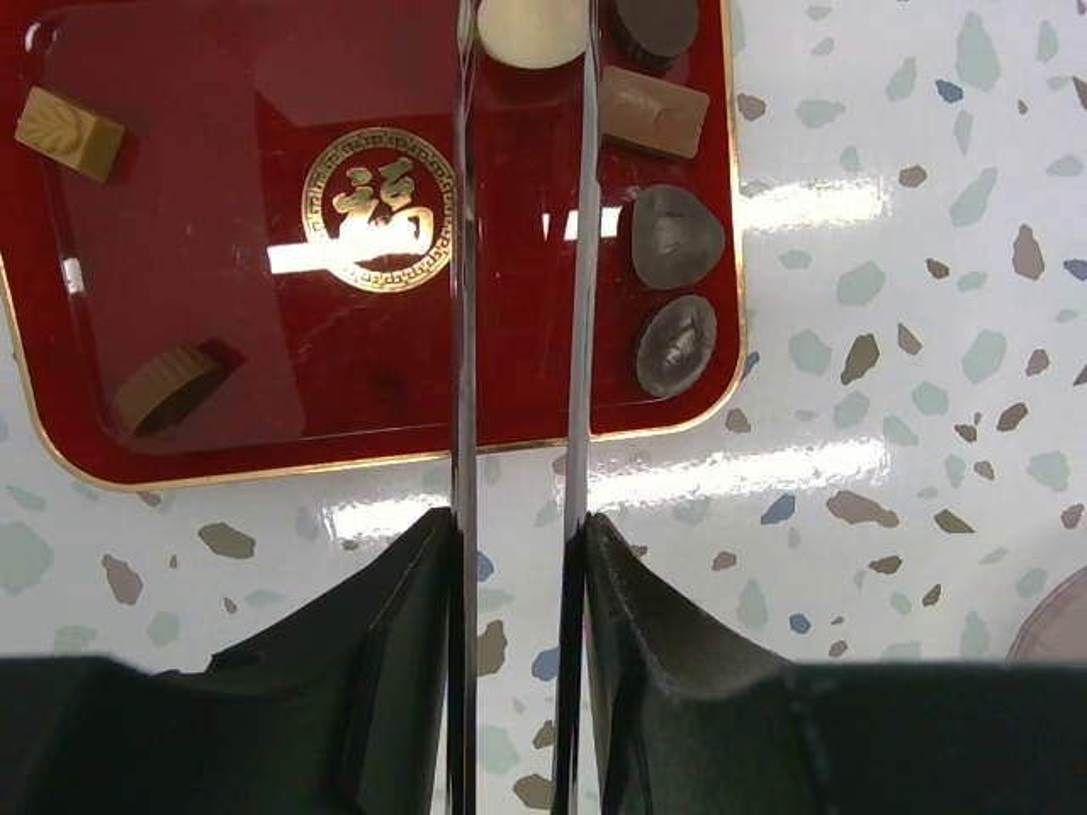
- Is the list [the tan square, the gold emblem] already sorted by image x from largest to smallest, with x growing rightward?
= yes
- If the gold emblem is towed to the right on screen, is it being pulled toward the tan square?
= yes
